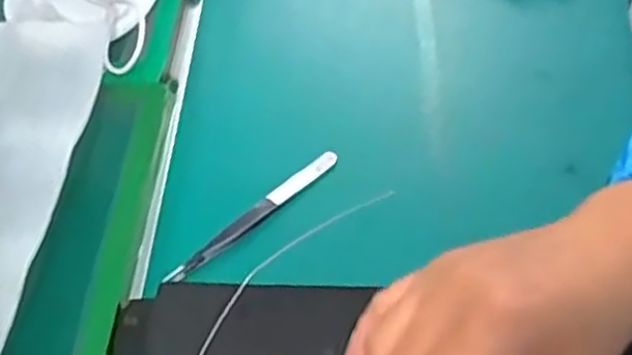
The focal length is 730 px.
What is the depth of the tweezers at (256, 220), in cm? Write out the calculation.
Edge pixels: (166, 283), (336, 154)
Real size parallel to the image plane ≈ 12.9 cm
Size in pixels = √((336 − 166)² + (283 − 154)²) = 213 px
Distance = focal length × real size / size in pixels = 730 × 12.9 / 213 = 44.2 cm
